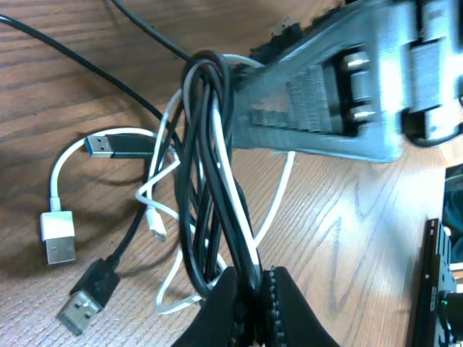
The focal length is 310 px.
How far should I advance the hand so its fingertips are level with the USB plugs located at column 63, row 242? Approx. 0.059 m
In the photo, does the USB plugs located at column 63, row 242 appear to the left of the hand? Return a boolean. True
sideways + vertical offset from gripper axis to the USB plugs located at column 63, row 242 0.100 m to the left; 0.031 m down
